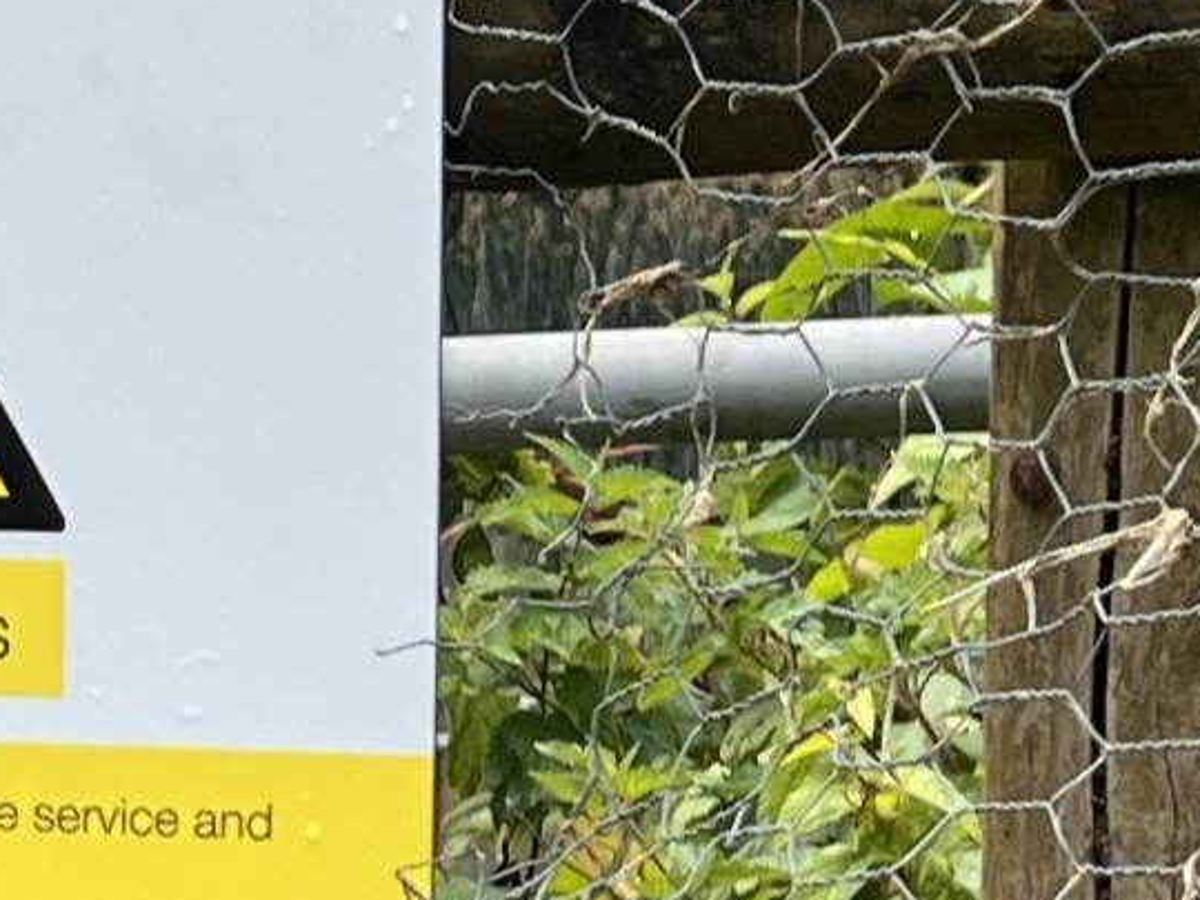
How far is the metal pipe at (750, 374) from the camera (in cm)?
210.7
